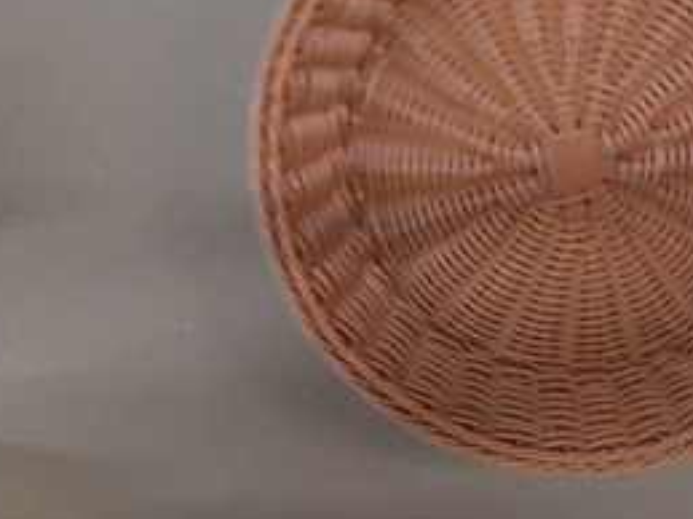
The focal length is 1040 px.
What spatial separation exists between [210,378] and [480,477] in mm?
156

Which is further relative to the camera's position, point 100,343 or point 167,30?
point 100,343

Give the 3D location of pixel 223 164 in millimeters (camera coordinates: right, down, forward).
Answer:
(-59, -46, 542)

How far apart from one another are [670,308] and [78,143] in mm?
306

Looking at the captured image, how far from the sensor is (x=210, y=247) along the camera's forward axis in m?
0.56

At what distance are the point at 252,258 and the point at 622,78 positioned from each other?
0.678 feet

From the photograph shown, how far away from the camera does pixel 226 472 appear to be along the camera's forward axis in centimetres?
58.9

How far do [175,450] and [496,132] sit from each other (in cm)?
25.2

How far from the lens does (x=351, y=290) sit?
51.5 cm

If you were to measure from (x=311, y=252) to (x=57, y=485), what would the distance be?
0.736 ft

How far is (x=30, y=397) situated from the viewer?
598 millimetres

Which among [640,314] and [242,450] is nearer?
[640,314]

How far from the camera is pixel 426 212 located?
51.8 cm

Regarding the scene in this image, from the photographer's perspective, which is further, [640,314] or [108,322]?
[108,322]

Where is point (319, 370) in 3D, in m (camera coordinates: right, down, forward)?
(-0.013, 0.060, 0.562)

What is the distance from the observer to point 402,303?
528 millimetres

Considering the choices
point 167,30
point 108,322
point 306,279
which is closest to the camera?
point 306,279

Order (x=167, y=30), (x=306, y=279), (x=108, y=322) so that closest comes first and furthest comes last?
(x=306, y=279) < (x=167, y=30) < (x=108, y=322)

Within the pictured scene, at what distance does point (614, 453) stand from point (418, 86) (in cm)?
20.0

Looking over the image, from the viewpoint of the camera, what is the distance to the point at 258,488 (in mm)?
588

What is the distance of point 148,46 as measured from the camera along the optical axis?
53.4 centimetres

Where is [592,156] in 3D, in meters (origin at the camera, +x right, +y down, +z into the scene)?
(0.118, -0.050, 0.494)

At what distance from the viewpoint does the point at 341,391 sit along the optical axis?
1.848 feet
